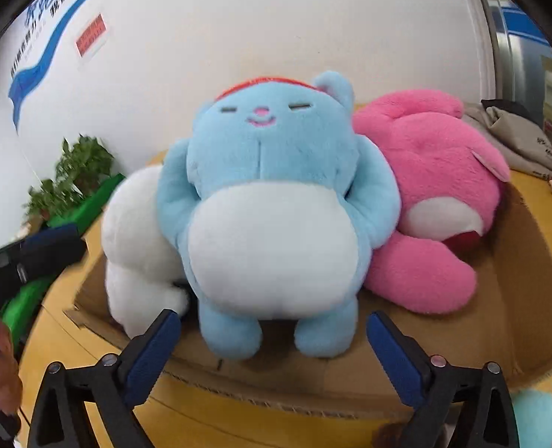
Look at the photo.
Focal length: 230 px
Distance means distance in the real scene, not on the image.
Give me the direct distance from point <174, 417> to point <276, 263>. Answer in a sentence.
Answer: Going straight from point <174, 417> to point <276, 263> covers 6.5 inches.
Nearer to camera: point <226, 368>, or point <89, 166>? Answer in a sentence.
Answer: When point <226, 368> and point <89, 166> are compared by distance to the camera, the closer is point <226, 368>.
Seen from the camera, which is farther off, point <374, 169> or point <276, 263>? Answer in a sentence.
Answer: In this photo, of point <374, 169> and point <276, 263>, the more distant one is point <374, 169>.
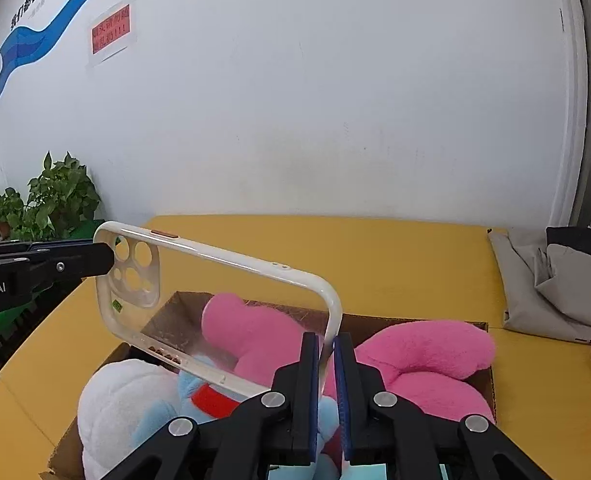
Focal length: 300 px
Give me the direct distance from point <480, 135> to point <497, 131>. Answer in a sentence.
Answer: Going straight from point <480, 135> to point <497, 131> covers 1.9 inches.
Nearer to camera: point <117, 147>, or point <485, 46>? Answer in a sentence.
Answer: When point <117, 147> and point <485, 46> are compared by distance to the camera, the closer is point <485, 46>.
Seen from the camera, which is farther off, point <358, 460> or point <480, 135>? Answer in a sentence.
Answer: In this photo, of point <358, 460> and point <480, 135>, the more distant one is point <480, 135>.
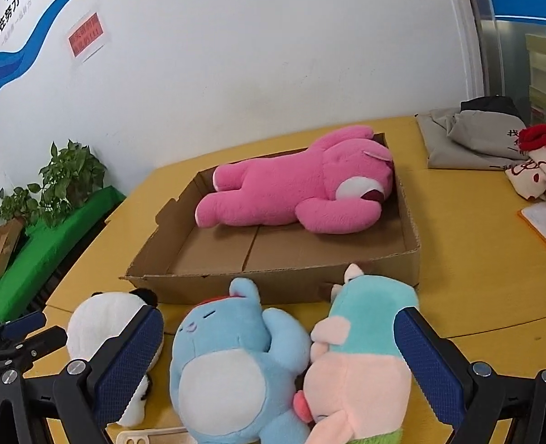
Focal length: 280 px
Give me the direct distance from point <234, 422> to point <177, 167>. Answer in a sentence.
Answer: Going straight from point <234, 422> to point <177, 167> covers 42.3 inches.
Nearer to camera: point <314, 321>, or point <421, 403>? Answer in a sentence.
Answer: When point <314, 321> and point <421, 403> are compared by distance to the camera, the closer is point <421, 403>.
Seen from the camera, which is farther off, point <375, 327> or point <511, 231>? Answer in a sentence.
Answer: In this photo, of point <375, 327> and point <511, 231>, the more distant one is point <511, 231>.
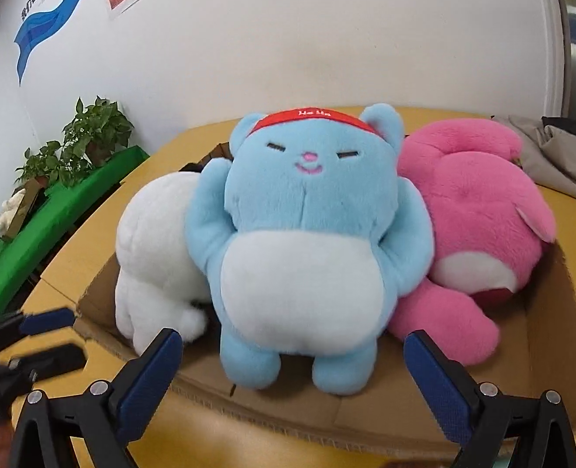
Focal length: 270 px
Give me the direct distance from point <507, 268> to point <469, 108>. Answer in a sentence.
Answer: Going straight from point <507, 268> to point <469, 108> covers 26.8 inches.
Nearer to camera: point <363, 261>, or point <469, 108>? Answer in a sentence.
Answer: When point <363, 261> and point <469, 108> are compared by distance to the camera, the closer is point <363, 261>.
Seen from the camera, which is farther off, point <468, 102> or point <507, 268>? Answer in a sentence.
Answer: In this photo, of point <468, 102> and point <507, 268>, the more distant one is point <468, 102>.
